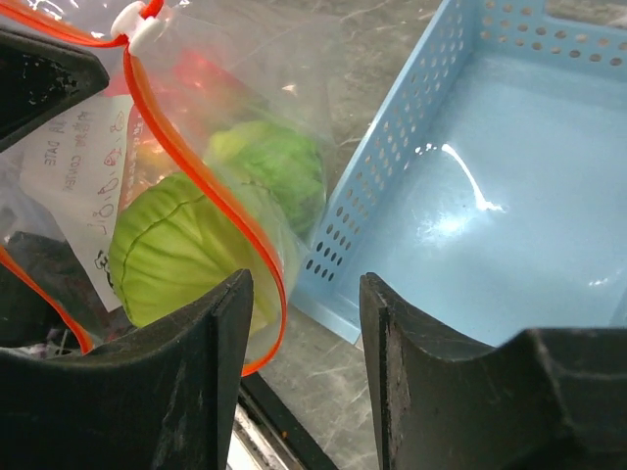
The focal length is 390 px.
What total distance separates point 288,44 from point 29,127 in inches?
13.36

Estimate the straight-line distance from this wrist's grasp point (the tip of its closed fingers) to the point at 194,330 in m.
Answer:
0.068

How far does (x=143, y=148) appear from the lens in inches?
7.64

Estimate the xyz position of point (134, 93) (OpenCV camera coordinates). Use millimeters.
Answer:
(-68, -50, 139)

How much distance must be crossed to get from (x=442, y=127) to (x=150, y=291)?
0.285m

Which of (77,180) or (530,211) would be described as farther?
(530,211)

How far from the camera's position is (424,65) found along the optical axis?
301 millimetres

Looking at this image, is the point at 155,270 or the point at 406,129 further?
the point at 406,129

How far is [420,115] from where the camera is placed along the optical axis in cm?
33.5

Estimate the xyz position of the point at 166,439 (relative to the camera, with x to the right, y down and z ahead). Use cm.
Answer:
(-2.8, 3.7, 6.8)

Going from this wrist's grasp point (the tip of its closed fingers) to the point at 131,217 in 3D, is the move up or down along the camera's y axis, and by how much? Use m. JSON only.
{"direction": "up", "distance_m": 0.024}

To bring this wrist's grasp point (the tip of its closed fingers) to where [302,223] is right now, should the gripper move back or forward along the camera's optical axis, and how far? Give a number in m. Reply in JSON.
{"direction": "forward", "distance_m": 0.084}

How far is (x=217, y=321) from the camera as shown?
9.7cm

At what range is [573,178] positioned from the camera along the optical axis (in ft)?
0.992

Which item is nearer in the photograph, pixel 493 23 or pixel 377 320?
pixel 377 320

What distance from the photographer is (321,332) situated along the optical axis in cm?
33.5

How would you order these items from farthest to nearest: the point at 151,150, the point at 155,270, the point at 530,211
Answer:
the point at 530,211 > the point at 151,150 > the point at 155,270

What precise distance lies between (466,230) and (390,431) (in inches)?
10.12

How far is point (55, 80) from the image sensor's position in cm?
15.7

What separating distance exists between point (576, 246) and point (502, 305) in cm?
7.1

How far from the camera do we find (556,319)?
280mm

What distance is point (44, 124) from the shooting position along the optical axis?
17.1cm

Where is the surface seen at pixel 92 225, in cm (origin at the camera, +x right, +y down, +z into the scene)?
(-11.7, -0.3, 19.6)

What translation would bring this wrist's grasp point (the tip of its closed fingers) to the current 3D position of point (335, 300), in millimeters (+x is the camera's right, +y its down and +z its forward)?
(15, 40, 176)

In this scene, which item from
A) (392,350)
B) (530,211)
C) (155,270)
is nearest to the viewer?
(392,350)

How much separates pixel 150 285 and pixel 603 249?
1.008 ft

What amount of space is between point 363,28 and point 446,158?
181mm
